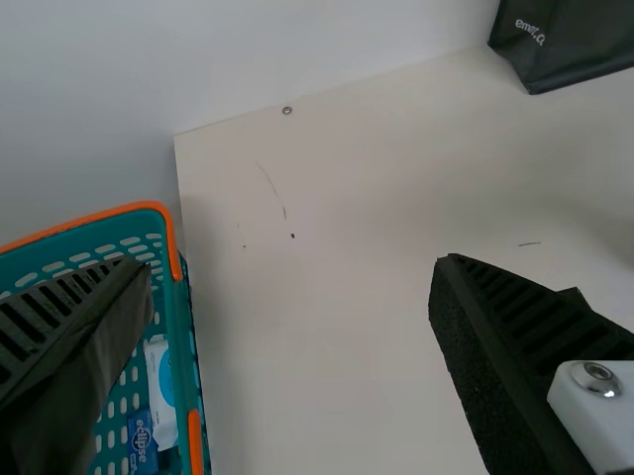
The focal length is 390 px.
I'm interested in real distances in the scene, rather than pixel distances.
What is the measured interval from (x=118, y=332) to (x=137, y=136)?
1.698ft

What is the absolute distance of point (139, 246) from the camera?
1.613ft

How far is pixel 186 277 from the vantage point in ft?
1.44

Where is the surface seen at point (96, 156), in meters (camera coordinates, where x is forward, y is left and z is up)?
(0.552, 0.318, 0.107)

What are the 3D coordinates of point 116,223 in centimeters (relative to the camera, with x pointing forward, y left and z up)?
(45.2, 23.6, 1.0)

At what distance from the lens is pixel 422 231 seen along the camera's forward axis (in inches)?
17.06

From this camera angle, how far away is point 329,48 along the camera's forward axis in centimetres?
51.4

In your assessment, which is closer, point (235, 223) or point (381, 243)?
point (381, 243)

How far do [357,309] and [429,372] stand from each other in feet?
0.30

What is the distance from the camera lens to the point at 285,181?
493 mm

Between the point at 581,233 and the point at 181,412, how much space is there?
1.401 ft

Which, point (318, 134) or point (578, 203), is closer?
point (578, 203)

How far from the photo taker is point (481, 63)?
549mm

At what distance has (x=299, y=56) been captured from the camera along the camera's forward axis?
1.678ft

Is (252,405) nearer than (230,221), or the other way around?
(252,405)

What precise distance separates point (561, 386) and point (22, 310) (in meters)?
0.11

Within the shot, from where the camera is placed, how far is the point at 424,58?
0.57 metres
